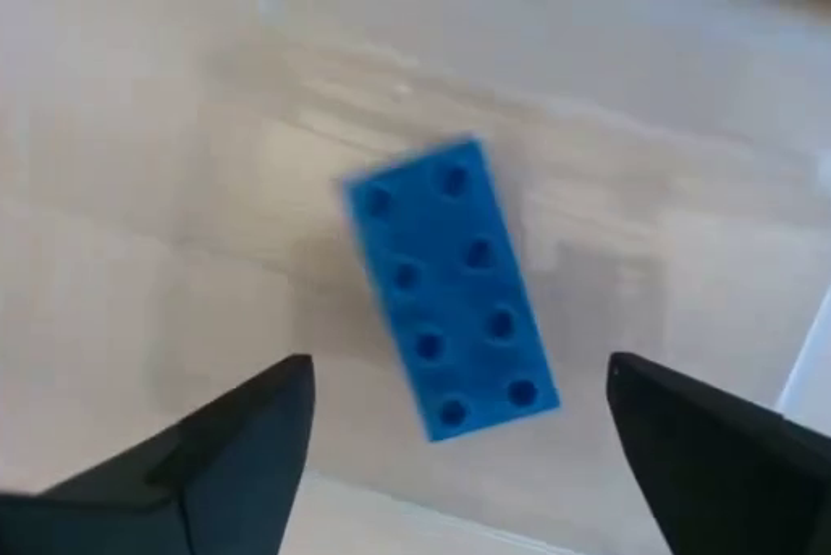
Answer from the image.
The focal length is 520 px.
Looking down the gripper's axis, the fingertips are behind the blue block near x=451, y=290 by 11 mm.
